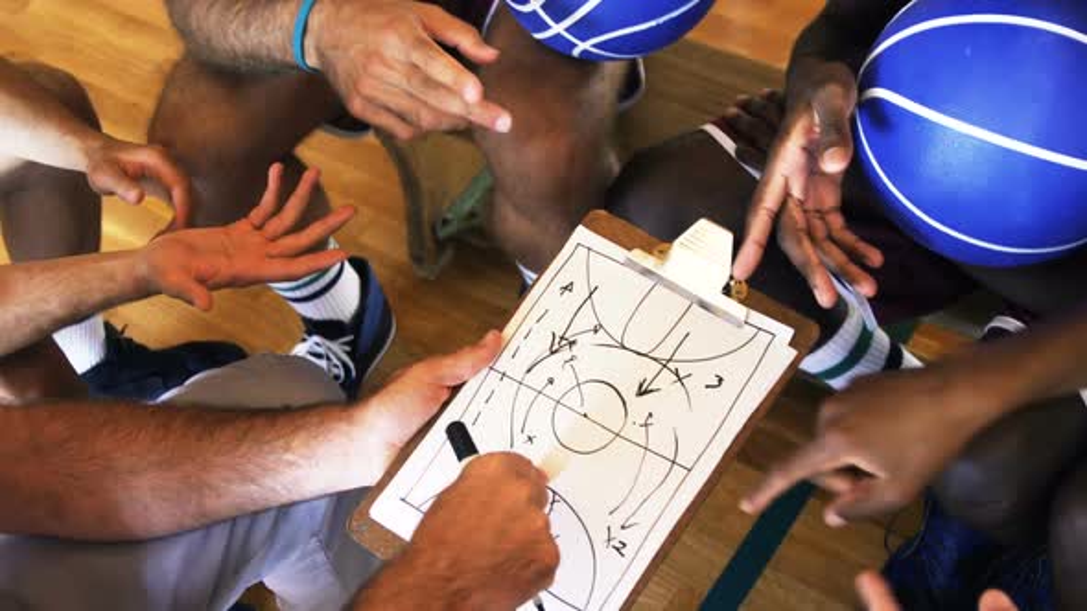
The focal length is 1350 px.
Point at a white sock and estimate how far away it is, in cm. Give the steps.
Pixel: (857, 348)
Edge pixels: (802, 368), (888, 335)
Size in pixels = √((888 - 802)² + (368 - 335)²) = 92 px
Real size ≈ 10.6 cm
Depth = focal length · real size / size in pixels = 1350 · 10.6 / 92 = 155.5 cm
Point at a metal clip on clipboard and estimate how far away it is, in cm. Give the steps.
Pixel: (697, 269)
Edge pixels: (634, 249), (747, 308)
Size in pixels = √((747 - 634)² + (308 - 249)²) = 127 px
Real size ≈ 11.2 cm
Depth = focal length · real size / size in pixels = 1350 · 11.2 / 127 = 119.1 cm
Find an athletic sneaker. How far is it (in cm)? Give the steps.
Pixel: (151, 367)
Edge pixels: (80, 376), (244, 354)
Size in pixels = √((244 - 80)² + (376 - 354)²) = 165 px
Real size ≈ 21.4 cm
Depth = focal length · real size / size in pixels = 1350 · 21.4 / 165 = 175.1 cm
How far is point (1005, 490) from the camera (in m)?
1.331
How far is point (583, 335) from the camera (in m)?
1.199
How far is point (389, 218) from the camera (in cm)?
193.4
